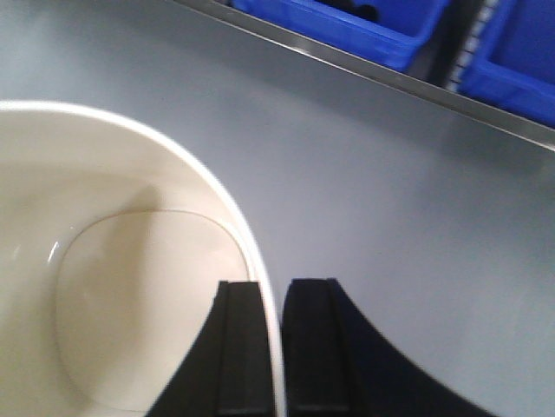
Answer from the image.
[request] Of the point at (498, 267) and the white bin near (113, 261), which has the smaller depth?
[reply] The white bin near (113, 261), I think.
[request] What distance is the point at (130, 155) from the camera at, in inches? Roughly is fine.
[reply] Looks like 5 inches.
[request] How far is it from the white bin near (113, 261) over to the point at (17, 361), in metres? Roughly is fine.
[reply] Roughly 0.05 metres.
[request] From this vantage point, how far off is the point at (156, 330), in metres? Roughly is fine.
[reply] The point at (156, 330) sits about 0.17 metres away.
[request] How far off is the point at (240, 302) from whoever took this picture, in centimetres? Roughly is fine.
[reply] 9 centimetres or so.
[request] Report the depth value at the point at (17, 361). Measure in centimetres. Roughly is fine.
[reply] Close to 16 centimetres.
